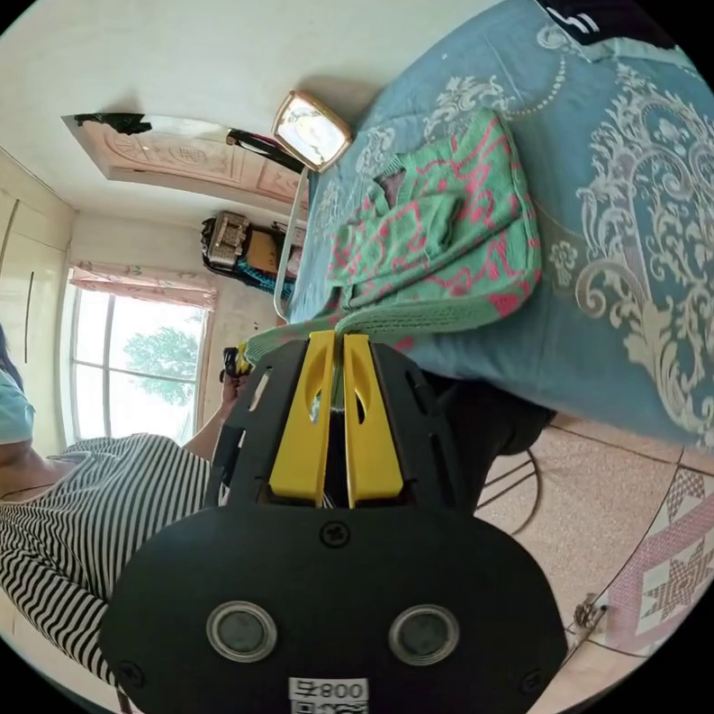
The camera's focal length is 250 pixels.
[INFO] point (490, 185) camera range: 33.4 cm
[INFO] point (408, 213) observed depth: 51.3 cm
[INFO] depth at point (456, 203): 40.0 cm
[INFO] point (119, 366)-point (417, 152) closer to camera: Point (417, 152)
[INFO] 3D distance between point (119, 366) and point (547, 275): 494.5 cm
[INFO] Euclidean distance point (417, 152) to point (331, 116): 74.4 cm
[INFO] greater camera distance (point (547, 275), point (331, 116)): Point (331, 116)
